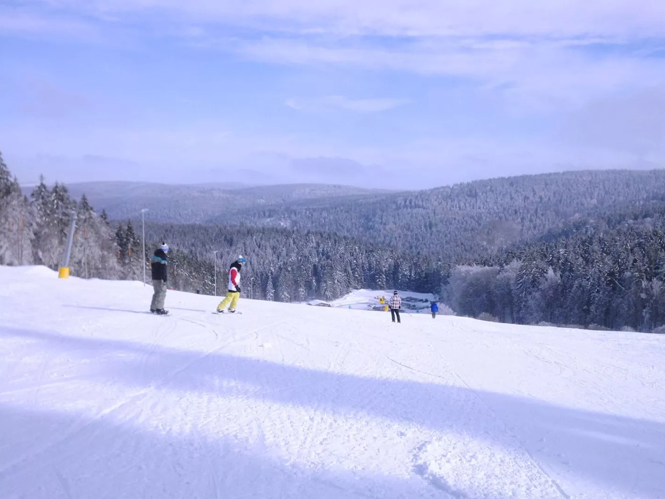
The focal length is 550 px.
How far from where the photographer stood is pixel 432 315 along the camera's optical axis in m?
25.9

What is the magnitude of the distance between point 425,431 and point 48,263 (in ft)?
198

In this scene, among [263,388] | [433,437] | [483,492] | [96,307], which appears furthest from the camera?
[96,307]

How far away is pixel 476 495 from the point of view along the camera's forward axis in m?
4.60

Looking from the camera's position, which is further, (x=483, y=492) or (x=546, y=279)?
(x=546, y=279)

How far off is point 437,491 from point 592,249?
74939 millimetres

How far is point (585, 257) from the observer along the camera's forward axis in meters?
70.7

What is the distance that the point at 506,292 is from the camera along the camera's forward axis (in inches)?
3060

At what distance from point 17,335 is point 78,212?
53.6 m

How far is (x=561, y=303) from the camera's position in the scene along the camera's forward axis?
67.4 m

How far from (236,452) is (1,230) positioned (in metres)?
53.0

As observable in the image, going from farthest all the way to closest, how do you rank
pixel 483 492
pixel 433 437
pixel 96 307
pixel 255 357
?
1. pixel 96 307
2. pixel 255 357
3. pixel 433 437
4. pixel 483 492

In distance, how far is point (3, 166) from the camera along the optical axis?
59067 millimetres

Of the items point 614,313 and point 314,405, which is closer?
point 314,405

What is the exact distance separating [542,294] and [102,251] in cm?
5447

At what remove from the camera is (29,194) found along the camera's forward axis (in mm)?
61080

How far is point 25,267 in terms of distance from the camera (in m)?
24.2

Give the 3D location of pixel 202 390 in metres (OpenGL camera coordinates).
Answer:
(-1.74, -1.90, -7.41)

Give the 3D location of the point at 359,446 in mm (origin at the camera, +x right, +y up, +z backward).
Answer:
(287, -2036, -5650)

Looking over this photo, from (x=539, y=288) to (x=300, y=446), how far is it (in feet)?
232

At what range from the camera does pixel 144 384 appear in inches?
297

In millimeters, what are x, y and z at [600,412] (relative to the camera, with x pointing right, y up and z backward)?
(3883, -2353, -7794)

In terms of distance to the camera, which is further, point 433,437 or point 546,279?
point 546,279
